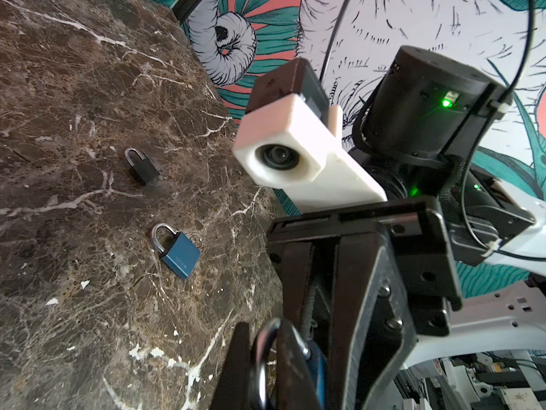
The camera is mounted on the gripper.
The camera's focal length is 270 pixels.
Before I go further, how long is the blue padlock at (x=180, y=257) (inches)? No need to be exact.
3 in
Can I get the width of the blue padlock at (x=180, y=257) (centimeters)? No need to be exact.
4 cm
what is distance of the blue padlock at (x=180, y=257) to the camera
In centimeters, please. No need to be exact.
35 cm
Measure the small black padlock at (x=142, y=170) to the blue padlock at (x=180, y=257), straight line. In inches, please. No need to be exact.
5 in
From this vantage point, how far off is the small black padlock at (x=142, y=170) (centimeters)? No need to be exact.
36 cm
